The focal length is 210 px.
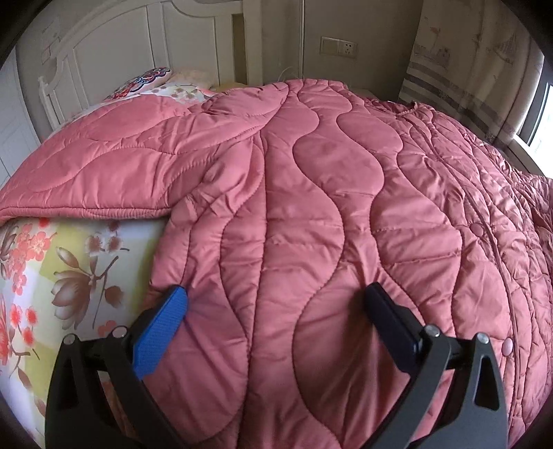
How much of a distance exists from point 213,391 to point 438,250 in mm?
148

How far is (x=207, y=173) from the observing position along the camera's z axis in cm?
12.8

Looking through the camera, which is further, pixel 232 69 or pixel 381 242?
pixel 232 69

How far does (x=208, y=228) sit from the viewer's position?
0.358ft

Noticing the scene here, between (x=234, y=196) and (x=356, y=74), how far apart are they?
1.039 meters

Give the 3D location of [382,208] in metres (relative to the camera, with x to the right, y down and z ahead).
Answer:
(0.071, -0.013, 0.129)

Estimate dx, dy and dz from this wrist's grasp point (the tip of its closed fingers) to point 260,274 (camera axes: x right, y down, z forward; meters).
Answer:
(-0.007, -0.012, -0.030)

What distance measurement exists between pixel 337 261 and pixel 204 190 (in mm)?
86

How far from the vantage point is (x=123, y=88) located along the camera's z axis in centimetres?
52.9

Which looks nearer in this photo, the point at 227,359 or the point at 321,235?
the point at 227,359

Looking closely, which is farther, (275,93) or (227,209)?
(275,93)

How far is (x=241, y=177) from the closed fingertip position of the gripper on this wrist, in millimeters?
70

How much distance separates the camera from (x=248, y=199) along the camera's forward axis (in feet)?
0.409

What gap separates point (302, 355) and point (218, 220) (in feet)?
0.260

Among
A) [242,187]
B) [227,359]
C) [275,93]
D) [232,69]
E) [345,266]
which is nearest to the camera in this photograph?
[227,359]

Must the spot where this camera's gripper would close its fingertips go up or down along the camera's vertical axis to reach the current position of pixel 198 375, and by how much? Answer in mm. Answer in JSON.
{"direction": "down", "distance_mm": 28}

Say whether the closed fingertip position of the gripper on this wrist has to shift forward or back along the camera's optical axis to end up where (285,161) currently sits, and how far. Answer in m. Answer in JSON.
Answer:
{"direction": "forward", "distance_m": 0.022}

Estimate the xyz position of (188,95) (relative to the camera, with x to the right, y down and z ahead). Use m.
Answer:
(-0.146, -0.223, 0.286)

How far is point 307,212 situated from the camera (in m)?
0.124

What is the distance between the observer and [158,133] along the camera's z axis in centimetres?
15.3

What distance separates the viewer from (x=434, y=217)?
0.125 m

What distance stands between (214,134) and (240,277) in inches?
4.89

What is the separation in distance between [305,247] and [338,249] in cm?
1.8

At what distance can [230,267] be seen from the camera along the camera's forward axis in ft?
0.329

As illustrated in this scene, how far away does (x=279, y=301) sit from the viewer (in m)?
0.093

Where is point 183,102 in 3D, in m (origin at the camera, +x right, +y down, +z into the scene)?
(-0.145, -0.197, 0.271)

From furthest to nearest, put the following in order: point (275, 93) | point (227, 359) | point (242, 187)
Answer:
point (275, 93), point (242, 187), point (227, 359)
